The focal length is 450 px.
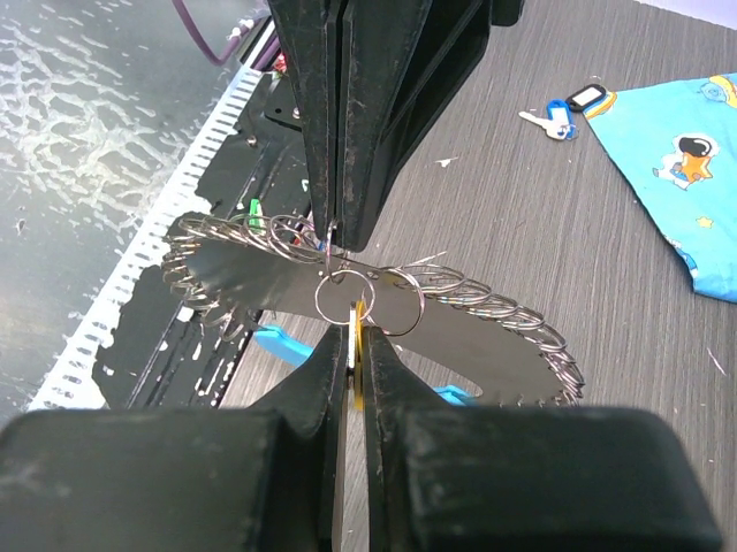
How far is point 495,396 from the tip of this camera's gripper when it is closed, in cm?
6.7

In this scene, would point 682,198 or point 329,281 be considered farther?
point 682,198

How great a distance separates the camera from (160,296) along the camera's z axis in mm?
370

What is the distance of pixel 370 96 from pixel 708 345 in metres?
0.420

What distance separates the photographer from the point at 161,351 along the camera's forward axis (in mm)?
355

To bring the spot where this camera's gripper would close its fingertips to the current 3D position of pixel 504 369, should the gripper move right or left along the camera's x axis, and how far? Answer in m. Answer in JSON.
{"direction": "right", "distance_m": 0.053}

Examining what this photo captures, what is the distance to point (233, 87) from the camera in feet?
1.492

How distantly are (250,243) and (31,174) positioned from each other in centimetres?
36.9

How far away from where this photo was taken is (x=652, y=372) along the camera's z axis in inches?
14.72

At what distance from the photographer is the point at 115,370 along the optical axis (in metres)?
0.346

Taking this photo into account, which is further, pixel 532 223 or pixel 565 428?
pixel 532 223

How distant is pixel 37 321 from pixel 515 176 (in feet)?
1.434

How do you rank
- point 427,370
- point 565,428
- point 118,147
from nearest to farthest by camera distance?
point 565,428 → point 427,370 → point 118,147

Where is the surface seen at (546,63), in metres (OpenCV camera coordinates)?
(0.205, -0.242, 0.498)

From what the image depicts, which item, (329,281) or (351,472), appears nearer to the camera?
(329,281)

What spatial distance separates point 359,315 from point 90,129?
0.417 meters

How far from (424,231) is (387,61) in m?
0.316

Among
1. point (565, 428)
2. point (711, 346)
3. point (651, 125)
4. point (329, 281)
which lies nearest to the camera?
point (565, 428)

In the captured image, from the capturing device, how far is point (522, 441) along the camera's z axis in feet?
0.108

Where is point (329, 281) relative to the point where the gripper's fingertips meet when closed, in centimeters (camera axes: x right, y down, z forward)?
(-0.9, -1.8, 0.4)

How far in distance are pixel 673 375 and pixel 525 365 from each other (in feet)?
0.994

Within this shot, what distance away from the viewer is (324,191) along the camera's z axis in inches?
5.02

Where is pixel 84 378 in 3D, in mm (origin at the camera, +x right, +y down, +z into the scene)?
(-213, 75, 343)

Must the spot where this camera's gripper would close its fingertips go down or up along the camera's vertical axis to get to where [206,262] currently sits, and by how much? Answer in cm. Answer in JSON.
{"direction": "up", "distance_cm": 2.5}

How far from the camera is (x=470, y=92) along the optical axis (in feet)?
1.560

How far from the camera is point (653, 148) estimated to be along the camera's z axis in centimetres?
45.4

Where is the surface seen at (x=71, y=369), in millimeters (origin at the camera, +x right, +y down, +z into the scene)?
(-224, 68, 345)
